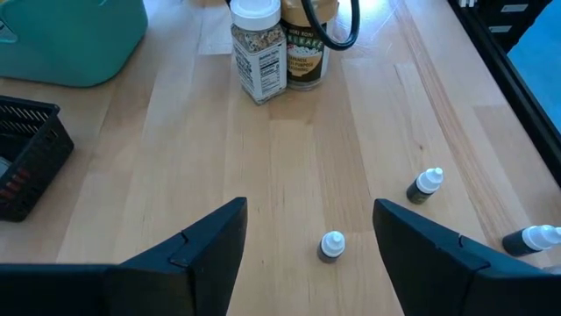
To lose sight of the tiny white-capped bottle located at (427,183) as quickly as possible by panning, which way should the camera go, right or left?
Answer:
left
As the wrist camera sees it, which direction, left or right, brings the gripper toward contact with the ribbed white cap located at (248,17)?
Answer:
left
Pushing the tiny white-capped bottle located at (427,183) away from the ribbed white cap located at (248,17): left or right, camera view?
Answer:
right
If the image is covered over from the top downward, is the ribbed white cap located at (248,17) hidden before the tiny white-capped bottle located at (427,183)?
Answer:
yes
